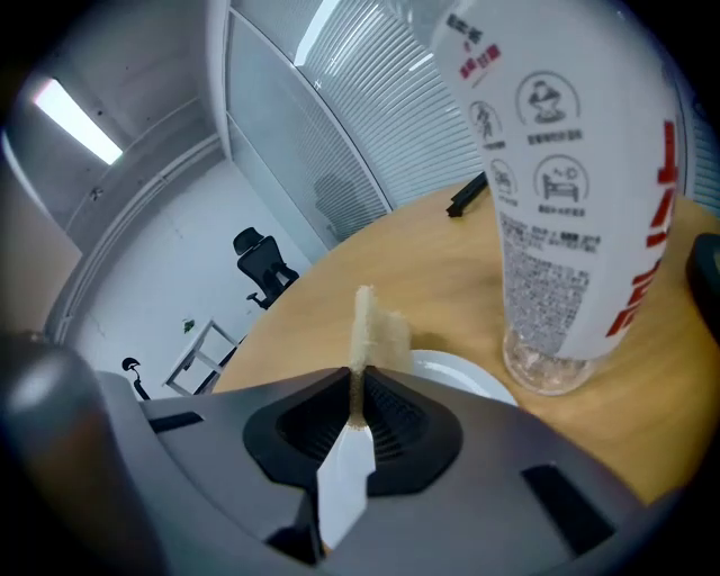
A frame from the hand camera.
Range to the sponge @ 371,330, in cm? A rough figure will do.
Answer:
Roughly 12cm.
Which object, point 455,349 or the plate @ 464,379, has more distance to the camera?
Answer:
Point 455,349 is the more distant one.
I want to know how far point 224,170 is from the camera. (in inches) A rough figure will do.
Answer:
Approximately 74in.
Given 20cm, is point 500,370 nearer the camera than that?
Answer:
Yes
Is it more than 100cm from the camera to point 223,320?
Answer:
Yes
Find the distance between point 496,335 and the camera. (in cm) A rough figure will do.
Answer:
11cm.
